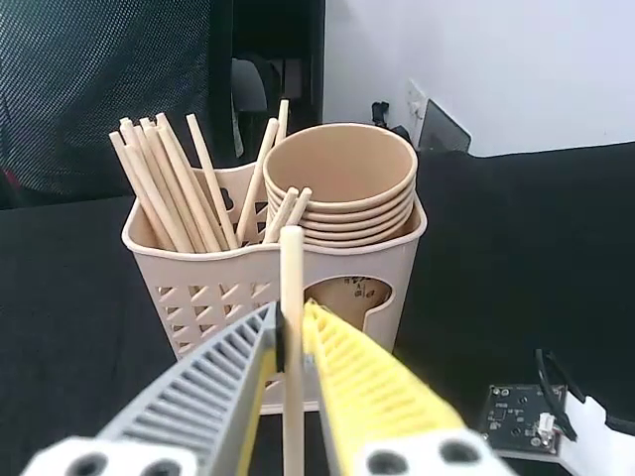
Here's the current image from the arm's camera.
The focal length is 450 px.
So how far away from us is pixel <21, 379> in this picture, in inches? 12.6
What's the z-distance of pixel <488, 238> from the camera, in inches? 16.7
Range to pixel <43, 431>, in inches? 11.6
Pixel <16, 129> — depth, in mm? 611
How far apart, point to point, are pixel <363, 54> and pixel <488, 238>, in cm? 131.4
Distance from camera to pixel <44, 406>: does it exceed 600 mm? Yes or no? No.
